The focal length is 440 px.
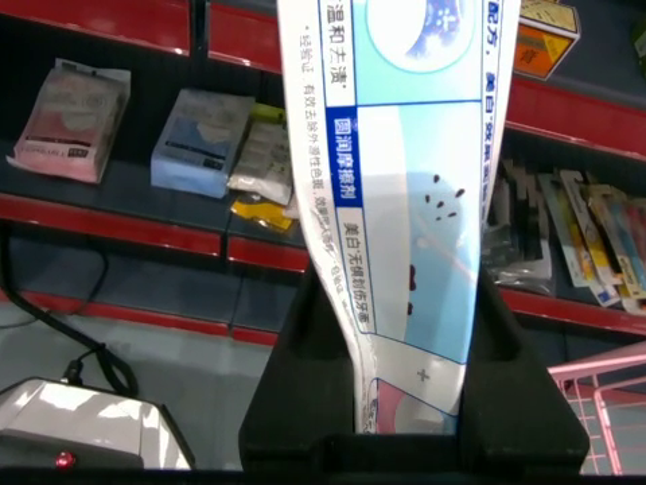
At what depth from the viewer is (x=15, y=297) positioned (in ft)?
3.396

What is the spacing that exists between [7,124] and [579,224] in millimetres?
1010

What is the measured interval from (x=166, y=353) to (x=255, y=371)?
225 mm

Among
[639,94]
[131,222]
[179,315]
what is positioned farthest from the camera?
[179,315]

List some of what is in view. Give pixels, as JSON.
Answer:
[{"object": "upright white-and-blue carton", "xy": [400, 160]}]

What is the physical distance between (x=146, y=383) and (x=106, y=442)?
0.269 meters

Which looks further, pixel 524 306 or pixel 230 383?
pixel 230 383

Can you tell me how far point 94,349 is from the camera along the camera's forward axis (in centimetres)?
108.9

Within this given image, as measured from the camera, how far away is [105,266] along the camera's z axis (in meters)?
1.093

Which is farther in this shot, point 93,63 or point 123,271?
point 123,271

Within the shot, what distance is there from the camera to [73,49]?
821 millimetres

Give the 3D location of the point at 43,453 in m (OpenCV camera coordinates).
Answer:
(-0.502, 0.380, 0.827)

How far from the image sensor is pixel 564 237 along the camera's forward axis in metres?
0.794

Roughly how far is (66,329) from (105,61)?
0.635m

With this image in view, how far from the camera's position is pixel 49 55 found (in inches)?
32.09

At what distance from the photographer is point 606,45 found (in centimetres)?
40.5

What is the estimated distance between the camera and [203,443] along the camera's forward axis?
1086mm

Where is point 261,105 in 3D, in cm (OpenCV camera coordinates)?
(-11.5, -25.1, 83.0)
